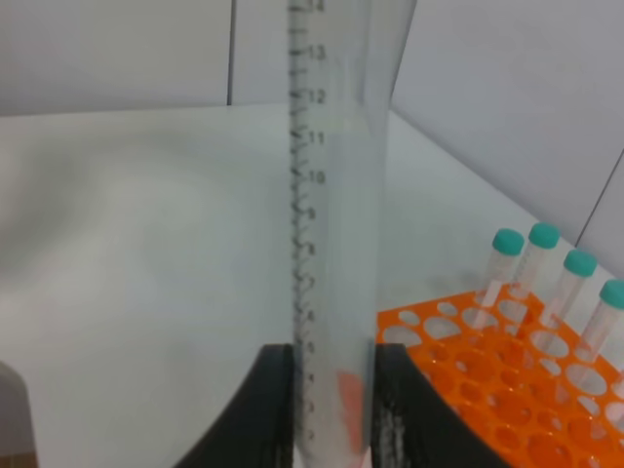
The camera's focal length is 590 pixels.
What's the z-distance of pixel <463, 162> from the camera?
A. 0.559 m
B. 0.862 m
B
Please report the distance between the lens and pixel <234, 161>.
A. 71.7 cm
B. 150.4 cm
A
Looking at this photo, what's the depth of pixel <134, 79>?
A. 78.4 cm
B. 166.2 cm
A
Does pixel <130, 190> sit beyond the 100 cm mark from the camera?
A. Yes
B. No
B
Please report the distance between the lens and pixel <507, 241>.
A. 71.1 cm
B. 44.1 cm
B
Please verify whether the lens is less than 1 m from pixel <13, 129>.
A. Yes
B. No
A
